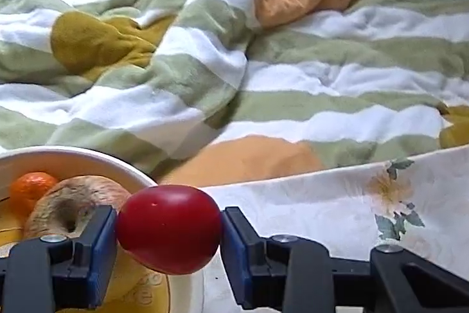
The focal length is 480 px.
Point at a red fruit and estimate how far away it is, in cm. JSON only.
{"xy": [169, 227], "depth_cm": 12.7}
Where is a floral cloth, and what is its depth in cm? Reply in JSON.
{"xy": [384, 210], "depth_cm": 30.0}
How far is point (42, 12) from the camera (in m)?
0.709
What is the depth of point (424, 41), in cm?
67.1
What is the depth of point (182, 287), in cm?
24.8
